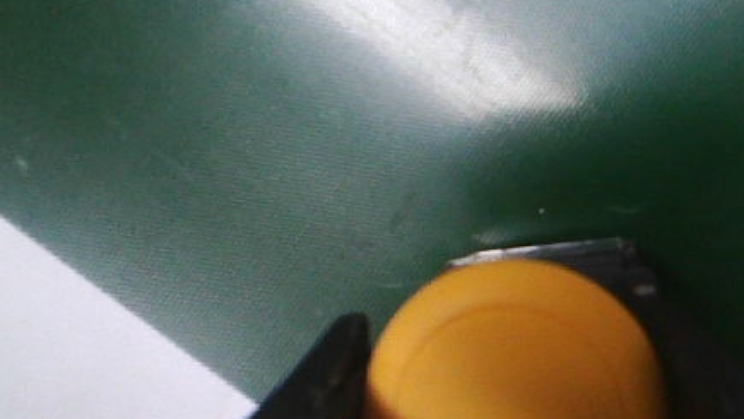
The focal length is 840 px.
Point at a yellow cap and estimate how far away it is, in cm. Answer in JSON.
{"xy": [513, 413], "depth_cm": 9.4}
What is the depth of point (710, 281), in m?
0.177
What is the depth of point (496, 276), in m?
0.100
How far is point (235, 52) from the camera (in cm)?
18.3
